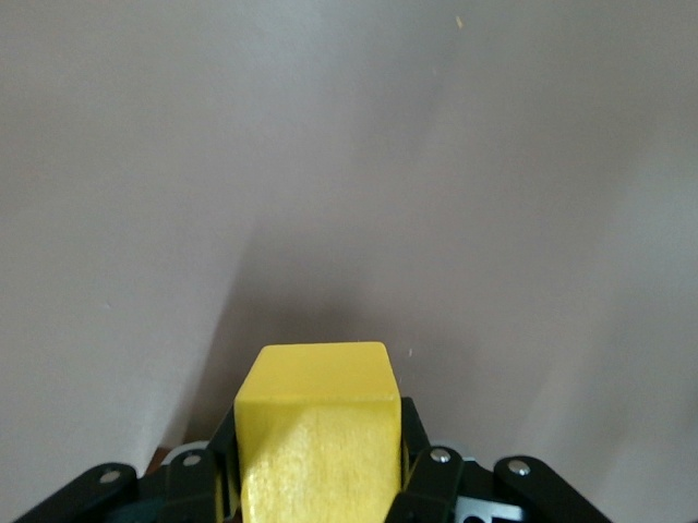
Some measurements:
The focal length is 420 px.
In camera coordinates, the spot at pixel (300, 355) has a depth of 0.154m.
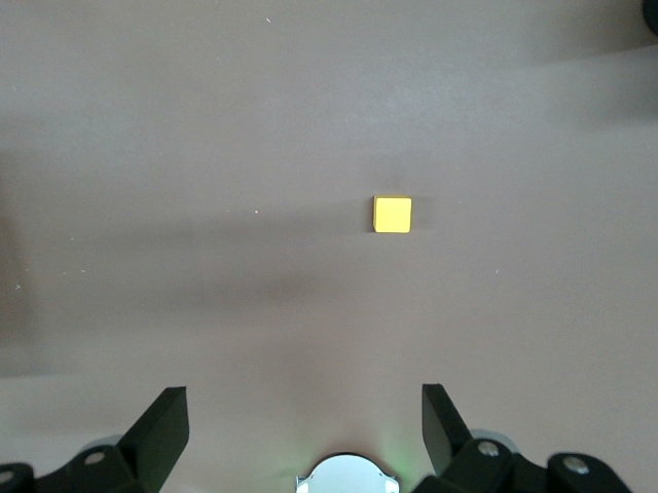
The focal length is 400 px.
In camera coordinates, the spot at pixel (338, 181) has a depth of 0.607m.
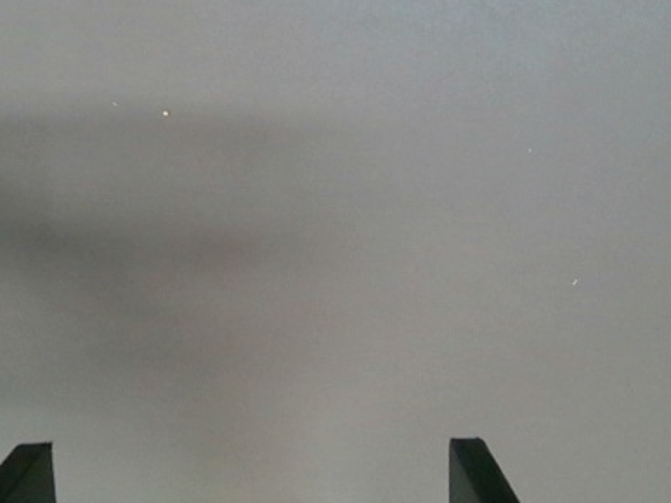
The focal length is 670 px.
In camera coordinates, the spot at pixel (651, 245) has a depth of 0.600m.
